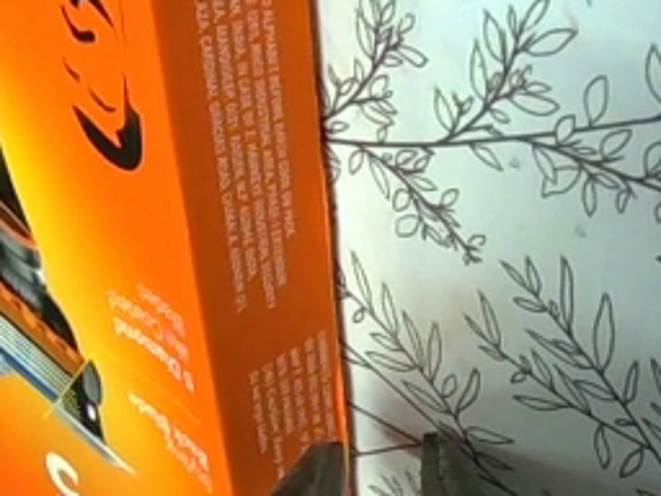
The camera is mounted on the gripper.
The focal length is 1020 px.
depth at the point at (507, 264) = 124mm
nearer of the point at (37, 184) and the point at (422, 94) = the point at (422, 94)
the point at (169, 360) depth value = 149mm
